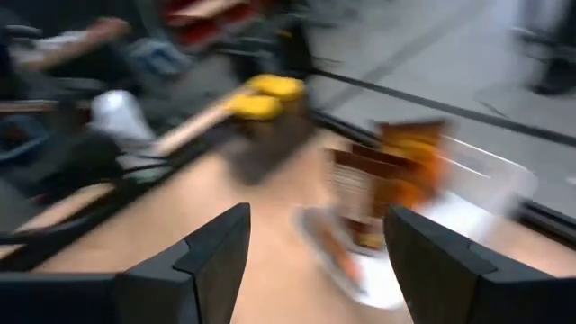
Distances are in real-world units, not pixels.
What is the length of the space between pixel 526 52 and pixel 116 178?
2.46 meters

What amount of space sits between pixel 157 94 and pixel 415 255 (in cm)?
310.6

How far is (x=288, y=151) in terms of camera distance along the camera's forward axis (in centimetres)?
50.6

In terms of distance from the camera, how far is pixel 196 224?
473 millimetres

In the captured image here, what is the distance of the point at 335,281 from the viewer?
33.0 cm

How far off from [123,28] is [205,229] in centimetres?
312.4

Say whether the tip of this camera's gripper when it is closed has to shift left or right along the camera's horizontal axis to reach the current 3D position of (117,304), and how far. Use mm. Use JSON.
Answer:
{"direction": "left", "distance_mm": 32}

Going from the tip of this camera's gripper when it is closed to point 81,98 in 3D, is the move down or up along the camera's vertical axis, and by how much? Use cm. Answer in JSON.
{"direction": "up", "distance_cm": 8.4}

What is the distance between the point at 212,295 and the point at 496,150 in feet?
5.61

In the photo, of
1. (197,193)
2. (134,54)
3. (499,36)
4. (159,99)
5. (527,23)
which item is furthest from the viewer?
(159,99)

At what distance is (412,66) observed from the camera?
227.6cm

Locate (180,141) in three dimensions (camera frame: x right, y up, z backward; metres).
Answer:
(-0.257, 0.048, -0.684)

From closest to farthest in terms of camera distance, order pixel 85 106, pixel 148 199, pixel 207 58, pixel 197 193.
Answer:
pixel 85 106
pixel 197 193
pixel 148 199
pixel 207 58

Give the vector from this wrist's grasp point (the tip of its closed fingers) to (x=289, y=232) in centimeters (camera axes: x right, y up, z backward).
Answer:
(-1.1, -7.8, -29.2)

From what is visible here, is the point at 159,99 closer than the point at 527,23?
No

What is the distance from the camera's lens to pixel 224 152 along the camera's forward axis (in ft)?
1.62

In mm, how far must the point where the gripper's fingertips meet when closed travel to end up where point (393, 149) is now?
246

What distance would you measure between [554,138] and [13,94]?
186.9 cm

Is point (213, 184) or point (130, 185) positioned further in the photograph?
point (130, 185)

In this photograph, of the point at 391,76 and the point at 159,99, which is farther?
the point at 159,99

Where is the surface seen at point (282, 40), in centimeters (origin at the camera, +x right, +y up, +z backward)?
(-6.3, 98.2, -234.7)

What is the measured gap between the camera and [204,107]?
2.92 m

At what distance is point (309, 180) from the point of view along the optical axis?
46.3 centimetres

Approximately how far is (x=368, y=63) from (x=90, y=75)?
94.20 inches

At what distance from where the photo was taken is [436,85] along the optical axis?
1.98m

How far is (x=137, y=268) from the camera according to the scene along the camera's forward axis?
60 mm

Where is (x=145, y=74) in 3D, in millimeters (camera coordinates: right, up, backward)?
(-1361, 827, -2735)
